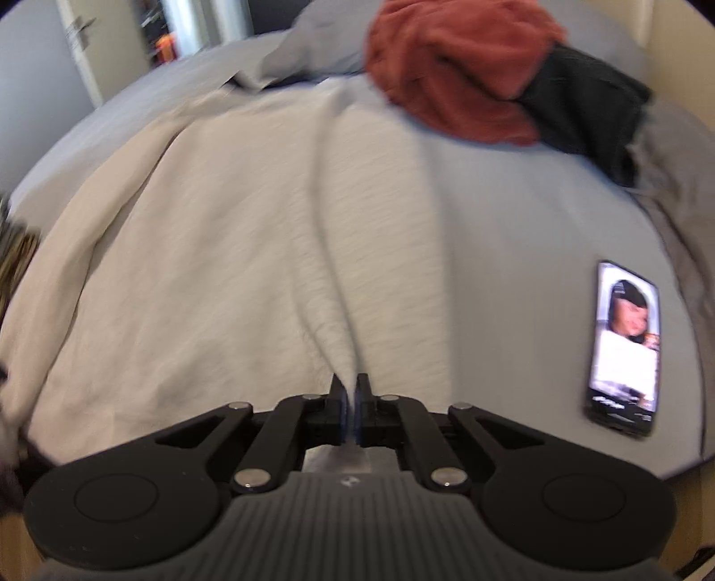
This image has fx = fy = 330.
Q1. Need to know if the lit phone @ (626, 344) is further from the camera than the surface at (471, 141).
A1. No.

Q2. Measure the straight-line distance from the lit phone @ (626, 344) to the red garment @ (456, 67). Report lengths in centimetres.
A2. 38.4

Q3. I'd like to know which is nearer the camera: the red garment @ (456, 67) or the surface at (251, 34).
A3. red garment @ (456, 67)

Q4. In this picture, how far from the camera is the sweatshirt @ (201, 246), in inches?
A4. 10.9

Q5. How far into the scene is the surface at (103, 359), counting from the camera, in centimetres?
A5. 22.1

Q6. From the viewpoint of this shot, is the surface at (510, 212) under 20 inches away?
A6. Yes.

